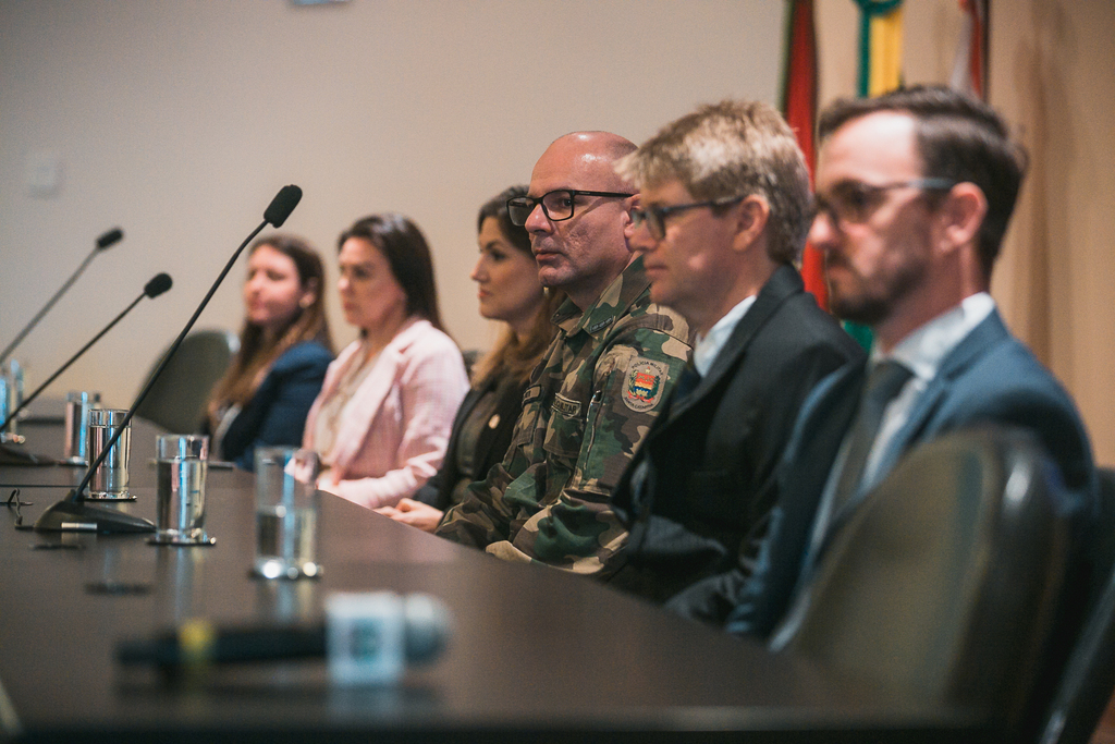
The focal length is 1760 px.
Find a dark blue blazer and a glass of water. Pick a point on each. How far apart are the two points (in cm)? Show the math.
Dark blue blazer: at (936, 412), depth ~ 164.5 cm
Glass of water: at (286, 513), depth ~ 177.7 cm
Difference in the image plane ~ 63.7 cm
Depth difference = 177.7 - 164.5 = 13.2 cm
Total distance = sqrt(difference in the image plane**2 + depth difference**2) = sqrt(63.7**2 + 13.2**2) = 65.1 cm
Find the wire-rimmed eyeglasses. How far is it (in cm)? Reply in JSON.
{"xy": [867, 197], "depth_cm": 178.0}
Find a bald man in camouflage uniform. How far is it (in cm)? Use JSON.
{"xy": [577, 373], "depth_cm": 253.0}
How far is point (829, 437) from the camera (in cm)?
176.3
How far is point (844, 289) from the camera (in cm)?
179.5
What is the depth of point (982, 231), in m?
1.76
